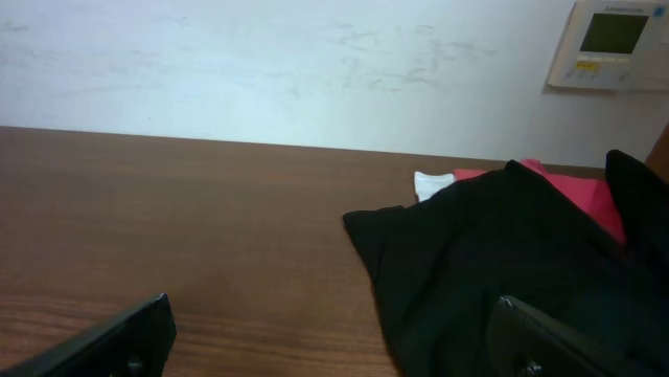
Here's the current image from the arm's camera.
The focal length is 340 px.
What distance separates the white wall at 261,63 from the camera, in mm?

572

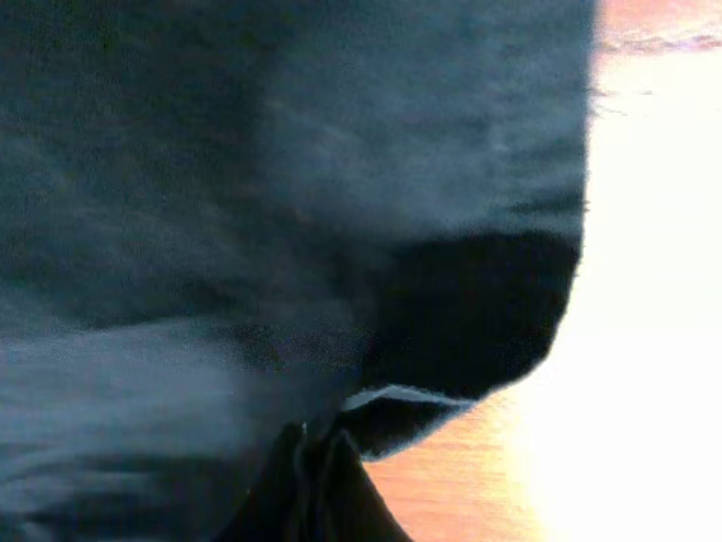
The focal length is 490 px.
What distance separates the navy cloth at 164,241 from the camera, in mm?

98

